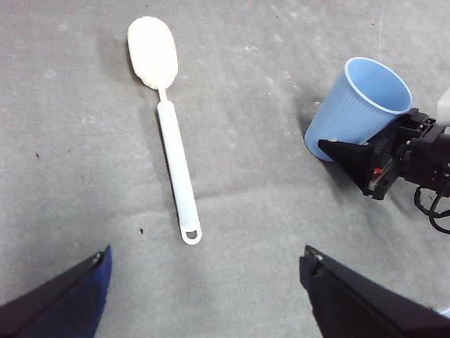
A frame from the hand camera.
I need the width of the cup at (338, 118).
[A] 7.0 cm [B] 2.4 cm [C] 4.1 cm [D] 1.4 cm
[A] 7.0 cm
